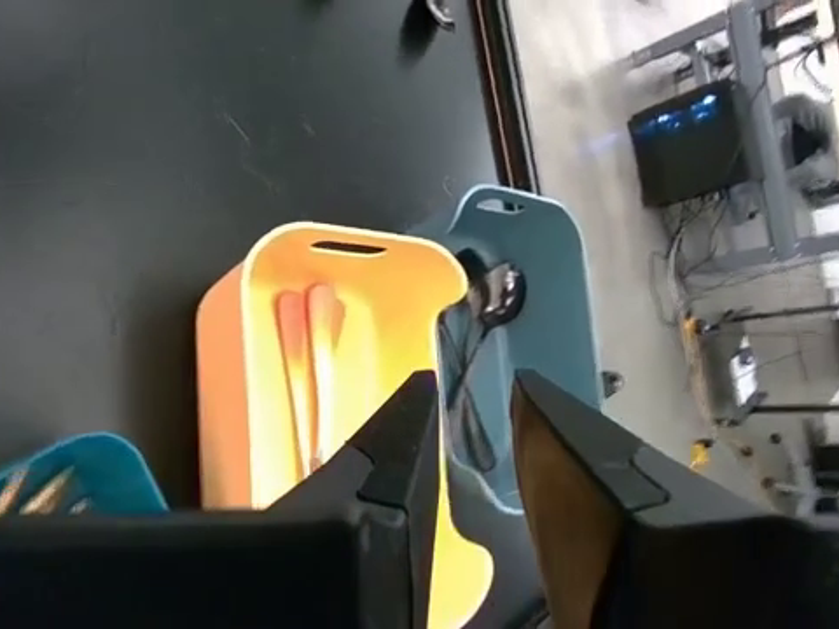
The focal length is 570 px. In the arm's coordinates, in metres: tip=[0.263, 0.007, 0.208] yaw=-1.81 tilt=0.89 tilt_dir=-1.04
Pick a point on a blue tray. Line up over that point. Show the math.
Blue tray: at (112, 474)
Going straight down, the gripper lands at: (137, 424)
Error right in the picture ≈ -0.020 m
Error up in the picture ≈ -0.020 m
Picture right, in the arm's axes = (cos(yaw), sin(yaw)) = (cos(-1.81), sin(-1.81)) = (-0.237, -0.972)
Picture up, in the arm's axes = (-sin(yaw), cos(yaw)) = (0.972, -0.237)
Move = error right · picture right + error up · picture up = -0.020 · (-0.237, -0.972) + (-0.020) · (0.972, -0.237) = (-0.015, 0.024) m
New position = tip + move = (0.263, 0.007) + (-0.015, 0.024) = (0.248, 0.031) m
Distance to move = √((-0.015)² + 0.024²) = 0.028 m
Lined up to begin with (within 0.02 m)? 0.028 ≥ 0.02, so no
